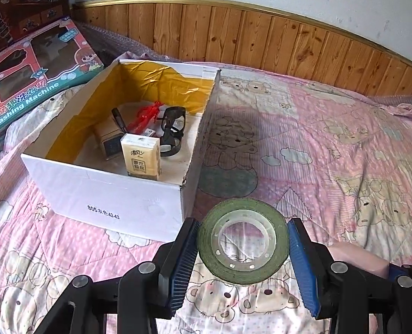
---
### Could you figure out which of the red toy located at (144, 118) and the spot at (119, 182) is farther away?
red toy located at (144, 118)

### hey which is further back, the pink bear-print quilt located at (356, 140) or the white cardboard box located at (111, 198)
pink bear-print quilt

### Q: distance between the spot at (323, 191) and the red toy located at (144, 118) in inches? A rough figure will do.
15

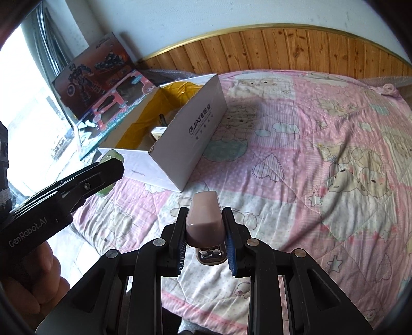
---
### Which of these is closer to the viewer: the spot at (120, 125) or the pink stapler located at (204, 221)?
pink stapler located at (204, 221)

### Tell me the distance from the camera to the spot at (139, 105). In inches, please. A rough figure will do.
17

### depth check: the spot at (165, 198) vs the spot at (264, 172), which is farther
spot at (165, 198)

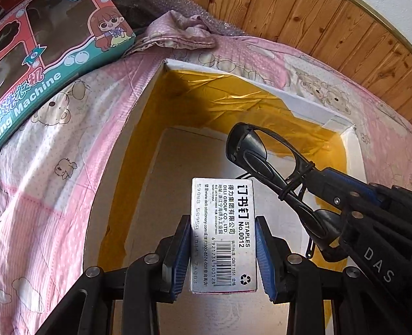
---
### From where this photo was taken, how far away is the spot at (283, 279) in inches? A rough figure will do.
3

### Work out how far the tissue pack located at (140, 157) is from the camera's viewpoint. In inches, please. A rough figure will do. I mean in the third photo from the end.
13

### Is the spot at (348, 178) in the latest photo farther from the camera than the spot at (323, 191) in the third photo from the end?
No.

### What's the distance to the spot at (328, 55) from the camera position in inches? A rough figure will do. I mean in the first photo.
24

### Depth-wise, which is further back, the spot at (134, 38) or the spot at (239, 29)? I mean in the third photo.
spot at (239, 29)

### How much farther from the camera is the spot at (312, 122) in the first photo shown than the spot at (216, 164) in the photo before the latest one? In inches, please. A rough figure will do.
8

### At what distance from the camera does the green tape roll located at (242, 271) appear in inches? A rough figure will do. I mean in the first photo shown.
4

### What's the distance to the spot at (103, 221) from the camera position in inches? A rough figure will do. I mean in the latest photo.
5

